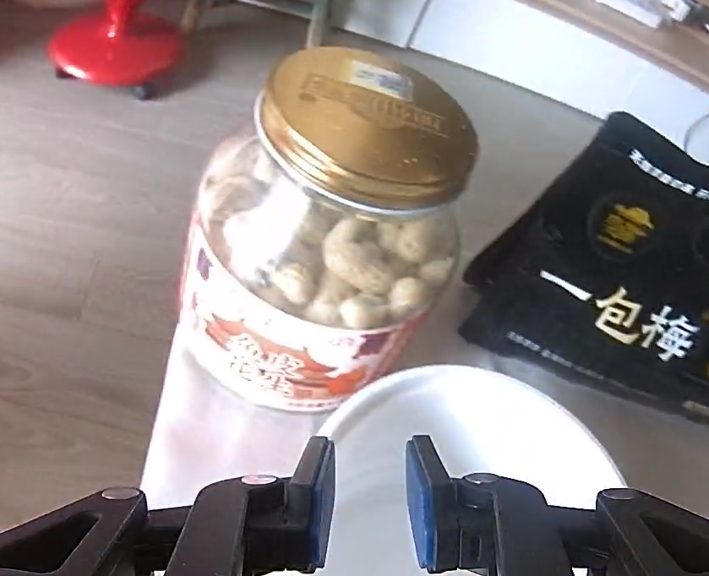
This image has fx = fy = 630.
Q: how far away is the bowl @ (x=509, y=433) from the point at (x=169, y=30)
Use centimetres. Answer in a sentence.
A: The bowl @ (x=509, y=433) lies at a distance from the point at (x=169, y=30) of about 110.3 cm.
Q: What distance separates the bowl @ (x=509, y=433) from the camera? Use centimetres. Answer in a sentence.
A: The depth of the bowl @ (x=509, y=433) is 23.8 cm.
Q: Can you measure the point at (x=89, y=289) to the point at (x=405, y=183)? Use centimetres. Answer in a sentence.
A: distance from the point at (x=89, y=289) to the point at (x=405, y=183) is roughly 66.3 cm
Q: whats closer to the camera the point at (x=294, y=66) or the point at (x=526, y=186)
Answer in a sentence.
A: In the depth comparison of the point at (x=294, y=66) and the point at (x=526, y=186), the closer one is the point at (x=294, y=66).
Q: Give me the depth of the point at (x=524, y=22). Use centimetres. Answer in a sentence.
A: Relative to the camera, the point at (x=524, y=22) sits at a depth of 135.8 cm.
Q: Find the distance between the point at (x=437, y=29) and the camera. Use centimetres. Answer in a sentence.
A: Looking through the camera, the point at (x=437, y=29) is about 138.8 cm away.
